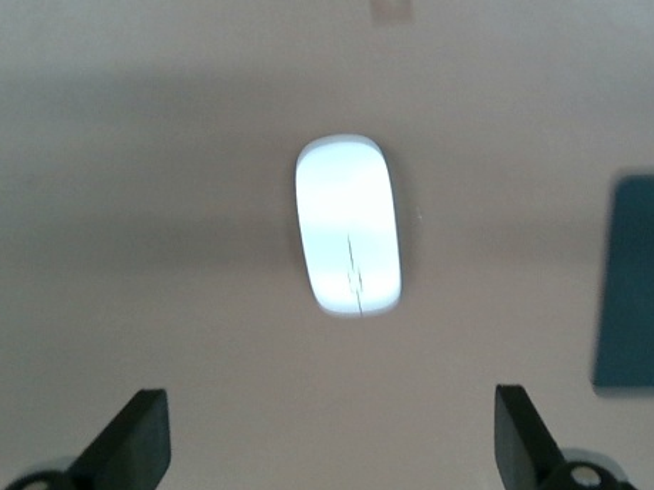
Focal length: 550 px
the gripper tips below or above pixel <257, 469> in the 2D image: above
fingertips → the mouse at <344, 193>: 7.1 inches
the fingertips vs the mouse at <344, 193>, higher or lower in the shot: lower
